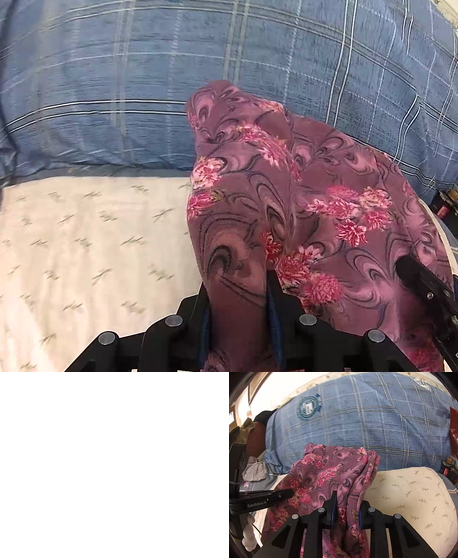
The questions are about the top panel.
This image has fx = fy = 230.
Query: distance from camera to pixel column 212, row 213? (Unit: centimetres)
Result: 10.3 centimetres
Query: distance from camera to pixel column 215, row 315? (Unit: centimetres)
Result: 8.7 centimetres
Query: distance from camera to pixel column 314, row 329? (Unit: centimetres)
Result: 6.1 centimetres
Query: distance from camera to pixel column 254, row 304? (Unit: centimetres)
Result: 8.5 centimetres
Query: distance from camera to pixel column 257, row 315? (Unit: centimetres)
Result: 8.4 centimetres
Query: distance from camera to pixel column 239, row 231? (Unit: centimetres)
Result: 9.9 centimetres
